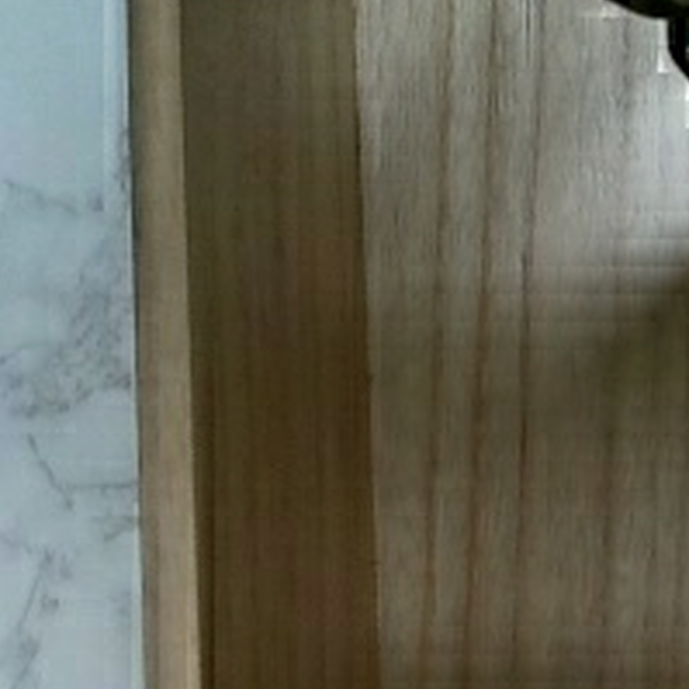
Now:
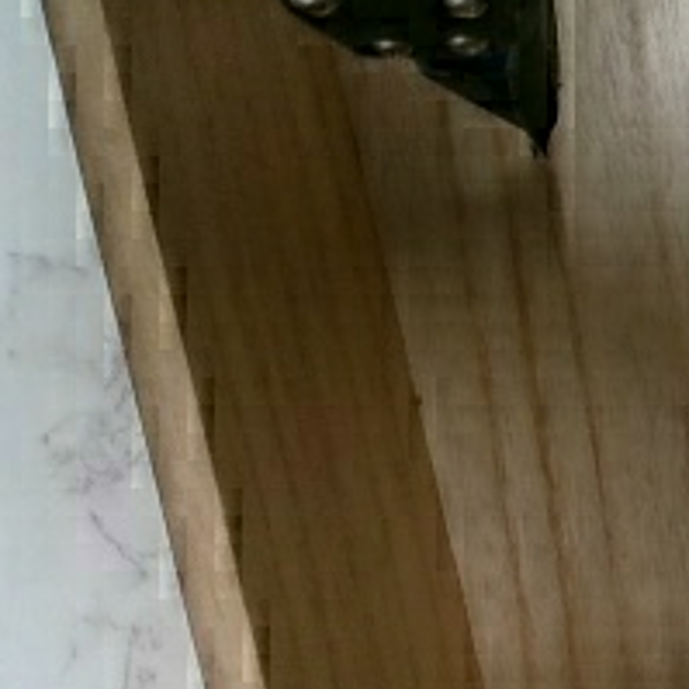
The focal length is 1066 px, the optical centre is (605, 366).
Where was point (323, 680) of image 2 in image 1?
[245, 588]
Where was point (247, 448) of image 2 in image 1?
[222, 365]
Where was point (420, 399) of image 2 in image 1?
[372, 377]
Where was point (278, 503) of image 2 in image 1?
[238, 422]
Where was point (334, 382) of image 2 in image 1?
[302, 335]
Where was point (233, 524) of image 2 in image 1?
[199, 425]
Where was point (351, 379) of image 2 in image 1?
[317, 338]
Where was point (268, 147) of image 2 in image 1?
[287, 117]
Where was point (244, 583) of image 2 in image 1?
[198, 478]
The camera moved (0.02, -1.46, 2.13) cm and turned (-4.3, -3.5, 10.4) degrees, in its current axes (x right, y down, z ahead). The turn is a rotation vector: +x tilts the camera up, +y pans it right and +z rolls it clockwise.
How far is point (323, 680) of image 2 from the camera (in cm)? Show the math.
Same point in image 1: (245, 588)
Lens distortion: small
Without the rotation = (245, 588) rotated by (4.3, 3.5, -10.4) degrees = (358, 556)
Disparity in y = 556 - 680 = -124 px
Pixels from centre = 556 - 366 = 190 px
Depth = (focal length * move down - pixels from centre * move ahead) / disparity = (1066 * (-1.46) - 190 * 2.13) / (-124) = (-1556.36 - 404.7) / (-124) = -1961.06 / (-124) = 15.8 cm
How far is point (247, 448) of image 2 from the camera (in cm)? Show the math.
Same point in image 1: (222, 365)
Lens distortion: small
Without the rotation = (222, 365) rotated by (4.3, 3.5, -10.4) degrees = (292, 348)
Disparity in y = 348 - 448 = -100 px
Pixels from centre = 348 - 366 = -18 px
Depth = (focal length * move down - pixels from centre * move ahead) / disparity = (1066 * (-1.46) - (-18) * 2.13) / (-100) = (-1556.36 - (-38.34)) / (-100) = -1518.02 / (-100) = 15.2 cm
